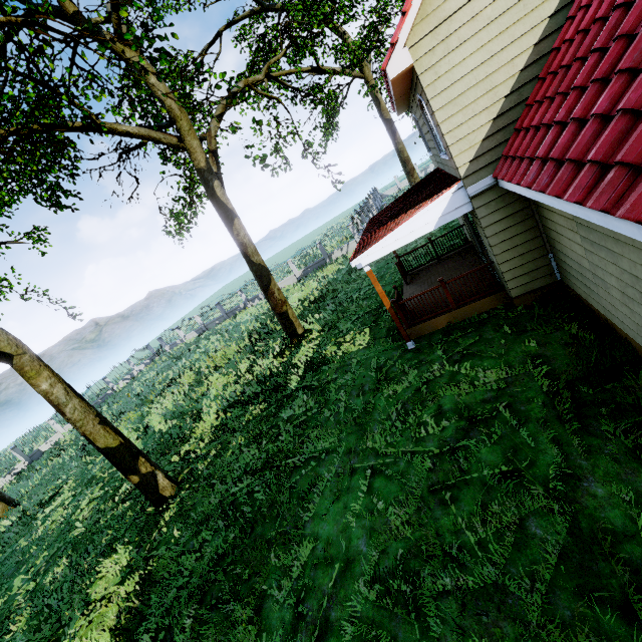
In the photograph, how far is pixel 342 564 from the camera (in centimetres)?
512

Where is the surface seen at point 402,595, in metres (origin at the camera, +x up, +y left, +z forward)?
(-3.73, -1.11, 4.37)

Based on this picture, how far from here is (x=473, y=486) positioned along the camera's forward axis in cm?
508

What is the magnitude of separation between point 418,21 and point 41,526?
21.2 metres

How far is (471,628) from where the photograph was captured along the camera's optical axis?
12.2ft

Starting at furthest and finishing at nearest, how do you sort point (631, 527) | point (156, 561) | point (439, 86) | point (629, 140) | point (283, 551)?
1. point (156, 561)
2. point (439, 86)
3. point (283, 551)
4. point (631, 527)
5. point (629, 140)

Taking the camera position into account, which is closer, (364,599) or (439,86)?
(364,599)

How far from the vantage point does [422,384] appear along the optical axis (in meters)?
7.85

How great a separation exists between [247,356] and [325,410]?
943 cm

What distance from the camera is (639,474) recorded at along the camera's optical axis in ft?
13.3

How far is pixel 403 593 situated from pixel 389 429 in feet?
10.2

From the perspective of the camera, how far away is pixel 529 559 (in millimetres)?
3955

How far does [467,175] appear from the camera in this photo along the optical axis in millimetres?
7145

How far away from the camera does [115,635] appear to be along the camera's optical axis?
6.47 metres

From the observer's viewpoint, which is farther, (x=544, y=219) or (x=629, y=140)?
(x=544, y=219)

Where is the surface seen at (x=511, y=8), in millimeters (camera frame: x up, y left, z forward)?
(5658, -3442, 5812)

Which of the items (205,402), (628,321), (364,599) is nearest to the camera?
(364,599)

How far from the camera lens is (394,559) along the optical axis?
464cm

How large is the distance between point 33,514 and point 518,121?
24.3 m

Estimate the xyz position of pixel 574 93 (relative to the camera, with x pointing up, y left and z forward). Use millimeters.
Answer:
(3135, -3495, 4430)

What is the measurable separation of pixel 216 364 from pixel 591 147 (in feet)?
61.7

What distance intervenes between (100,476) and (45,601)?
6637 mm

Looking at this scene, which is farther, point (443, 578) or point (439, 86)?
point (439, 86)
